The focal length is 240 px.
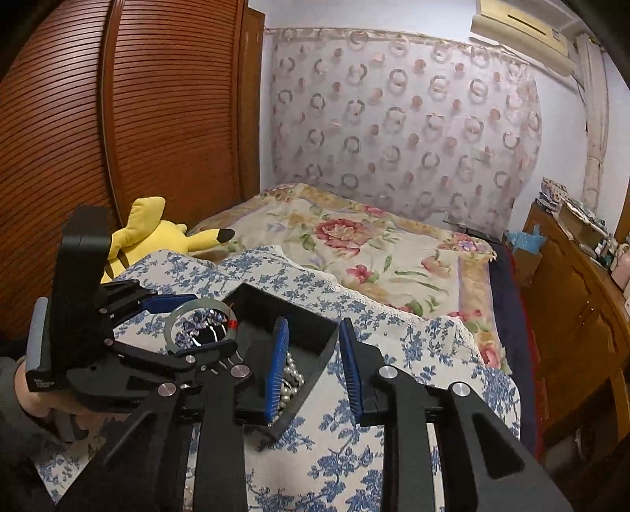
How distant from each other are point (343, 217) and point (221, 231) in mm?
676

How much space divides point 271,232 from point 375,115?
134.6 centimetres

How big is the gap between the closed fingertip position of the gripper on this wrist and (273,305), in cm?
14.9

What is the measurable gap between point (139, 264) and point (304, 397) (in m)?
0.41

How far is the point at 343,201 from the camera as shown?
53.04 inches

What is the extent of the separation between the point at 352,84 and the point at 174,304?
200.7 centimetres

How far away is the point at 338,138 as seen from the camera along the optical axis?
5.923 ft

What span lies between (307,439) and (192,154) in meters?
1.14

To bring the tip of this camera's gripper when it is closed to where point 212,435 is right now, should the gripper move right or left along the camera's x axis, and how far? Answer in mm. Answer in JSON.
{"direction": "left", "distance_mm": 27}

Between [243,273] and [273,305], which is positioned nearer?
[273,305]

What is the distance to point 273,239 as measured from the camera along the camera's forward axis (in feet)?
3.27

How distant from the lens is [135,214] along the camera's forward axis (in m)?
0.53

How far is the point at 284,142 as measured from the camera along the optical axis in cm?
200.5

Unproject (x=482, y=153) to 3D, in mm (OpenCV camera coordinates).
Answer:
(1272, -845, 1352)

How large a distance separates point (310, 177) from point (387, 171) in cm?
70.1

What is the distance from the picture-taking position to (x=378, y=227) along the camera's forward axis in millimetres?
1157

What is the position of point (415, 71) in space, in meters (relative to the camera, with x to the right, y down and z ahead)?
(0.760, -1.448, 1.248)

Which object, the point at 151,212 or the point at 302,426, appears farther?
the point at 151,212

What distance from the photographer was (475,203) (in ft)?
5.14

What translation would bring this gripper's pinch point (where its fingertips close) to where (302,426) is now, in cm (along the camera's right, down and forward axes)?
(-1.2, 12.1, 7.1)

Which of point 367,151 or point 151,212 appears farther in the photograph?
point 367,151

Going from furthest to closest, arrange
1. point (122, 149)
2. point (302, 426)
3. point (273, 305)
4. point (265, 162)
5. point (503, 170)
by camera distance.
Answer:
1. point (265, 162)
2. point (503, 170)
3. point (122, 149)
4. point (273, 305)
5. point (302, 426)

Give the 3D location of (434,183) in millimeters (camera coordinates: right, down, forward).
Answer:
(955, -649, 1676)

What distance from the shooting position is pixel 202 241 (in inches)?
27.31

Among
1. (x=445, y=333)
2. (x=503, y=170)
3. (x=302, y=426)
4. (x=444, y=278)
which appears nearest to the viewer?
(x=302, y=426)

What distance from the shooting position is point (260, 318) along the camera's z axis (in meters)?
0.29

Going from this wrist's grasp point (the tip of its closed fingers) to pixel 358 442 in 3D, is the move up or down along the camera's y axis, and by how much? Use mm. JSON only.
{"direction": "down", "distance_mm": 134}
